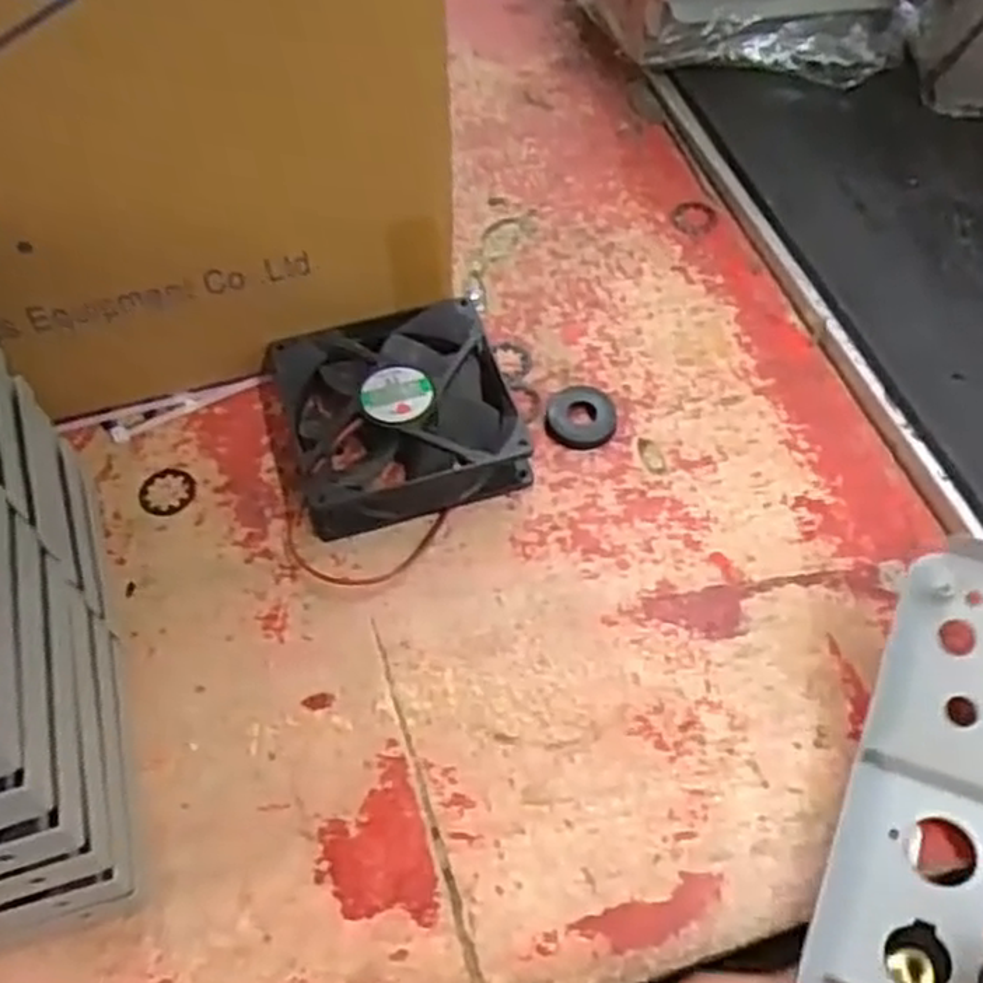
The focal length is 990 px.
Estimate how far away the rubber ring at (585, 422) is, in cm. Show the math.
Opposite edges: (544, 417), (617, 417)
True size: about 3.1 cm
Size in pixels = 617 - 544 = 73 px
Distance = focal length * true size / size in pixels = 990 * 3.1 / 73 = 42.0 cm
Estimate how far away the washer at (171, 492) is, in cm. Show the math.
Opposite edges: (138, 492), (197, 492)
True size: about 2.4 cm
Size in pixels = 197 - 138 = 59 px
Distance = focal length * true size / size in pixels = 990 * 2.4 / 59 = 40.3 cm
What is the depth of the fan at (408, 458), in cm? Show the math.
Opposite edges: (292, 447), (509, 391)
True size: about 9.4 cm
Size in pixels = sqrt((509 - 292)^2 + (447 - 391)^2) = 224 px
Distance = focal length * true size / size in pixels = 990 * 9.4 / 224 = 41.5 cm
